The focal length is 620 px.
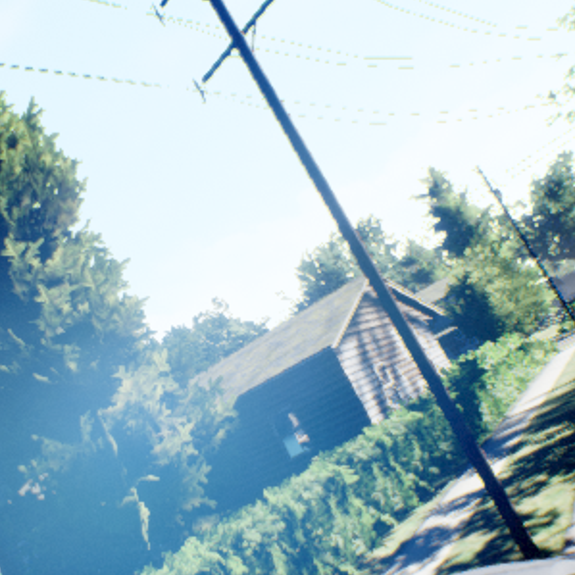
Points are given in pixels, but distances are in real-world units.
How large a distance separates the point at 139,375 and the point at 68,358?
2.31 metres

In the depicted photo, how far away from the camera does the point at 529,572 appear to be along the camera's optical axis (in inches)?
158

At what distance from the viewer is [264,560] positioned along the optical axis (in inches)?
369

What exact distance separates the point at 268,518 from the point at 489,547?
3320 mm

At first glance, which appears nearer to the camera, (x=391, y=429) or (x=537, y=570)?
(x=537, y=570)

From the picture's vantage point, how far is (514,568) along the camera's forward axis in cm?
415

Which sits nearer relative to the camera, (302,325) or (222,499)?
(222,499)

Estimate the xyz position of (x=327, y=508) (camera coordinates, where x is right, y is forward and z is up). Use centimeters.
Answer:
(69, 1166, -421)

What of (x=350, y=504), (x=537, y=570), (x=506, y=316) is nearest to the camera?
(x=537, y=570)

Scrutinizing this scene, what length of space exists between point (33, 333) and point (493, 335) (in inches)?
866

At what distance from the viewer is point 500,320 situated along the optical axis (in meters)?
32.2

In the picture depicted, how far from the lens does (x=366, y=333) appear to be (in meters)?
21.7

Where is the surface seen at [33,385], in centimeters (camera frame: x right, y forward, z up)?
(-740, 1669, -284)

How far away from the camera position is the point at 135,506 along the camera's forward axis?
15136 millimetres

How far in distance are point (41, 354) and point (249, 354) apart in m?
8.63

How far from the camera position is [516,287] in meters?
35.5

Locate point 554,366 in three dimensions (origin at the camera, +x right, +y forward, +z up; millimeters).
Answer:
(12144, 31494, -3881)

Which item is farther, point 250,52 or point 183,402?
point 183,402

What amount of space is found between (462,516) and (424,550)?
4.95 feet

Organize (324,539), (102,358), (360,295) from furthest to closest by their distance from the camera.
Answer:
(360,295), (102,358), (324,539)

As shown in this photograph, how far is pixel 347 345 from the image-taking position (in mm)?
19878

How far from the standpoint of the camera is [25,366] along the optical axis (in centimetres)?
1715

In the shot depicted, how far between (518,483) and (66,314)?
1243 centimetres
